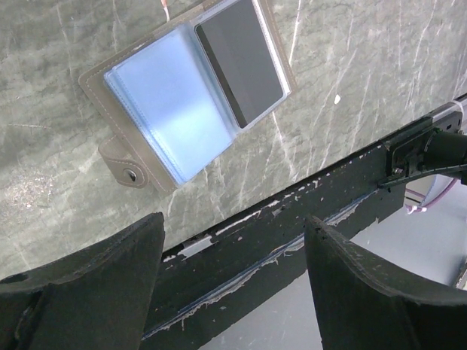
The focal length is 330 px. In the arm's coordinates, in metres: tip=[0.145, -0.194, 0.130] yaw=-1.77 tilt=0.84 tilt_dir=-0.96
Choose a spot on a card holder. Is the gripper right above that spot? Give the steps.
Card holder: at (184, 90)
Spot straight below the gripper: (142, 167)
Offset right in the picture: about 0.032 m
Offset up in the picture: about 0.053 m
Picture right, in the arm's axes = (cos(yaw), sin(yaw)) = (cos(-1.77), sin(-1.77)) = (-0.198, -0.980)
Picture up, in the arm's axes = (-sin(yaw), cos(yaw)) = (0.980, -0.198)
Move = offset right * picture right + offset up * picture up = 0.032 * (-0.198, -0.980) + 0.053 * (0.980, -0.198) = (0.046, -0.042) m
Target = tip + move = (0.145, -0.194) + (0.046, -0.042) = (0.191, -0.236) m
Length of the move = sqrt(0.046^2 + (-0.042)^2) = 0.062 m
Lined up (within 0.02 m)? 0.062 >= 0.02, so no
